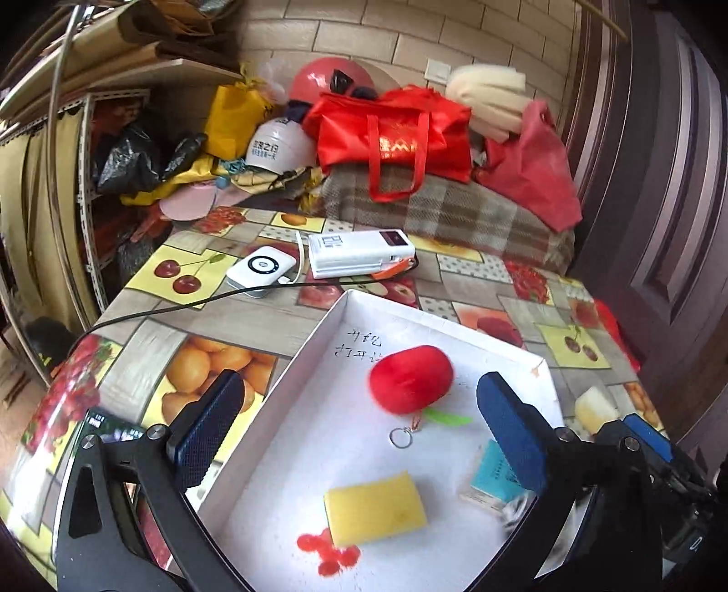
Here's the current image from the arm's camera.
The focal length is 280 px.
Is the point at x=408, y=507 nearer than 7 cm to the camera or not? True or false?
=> False.
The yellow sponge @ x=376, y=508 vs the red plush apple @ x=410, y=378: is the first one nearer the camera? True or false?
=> True.
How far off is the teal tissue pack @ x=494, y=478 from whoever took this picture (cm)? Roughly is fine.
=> ~16 cm.
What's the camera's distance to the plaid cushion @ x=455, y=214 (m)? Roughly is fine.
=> ~0.66 m.
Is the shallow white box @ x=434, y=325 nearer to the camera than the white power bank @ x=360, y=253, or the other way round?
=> The shallow white box.
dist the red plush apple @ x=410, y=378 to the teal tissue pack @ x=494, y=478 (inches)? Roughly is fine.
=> ~4 in.
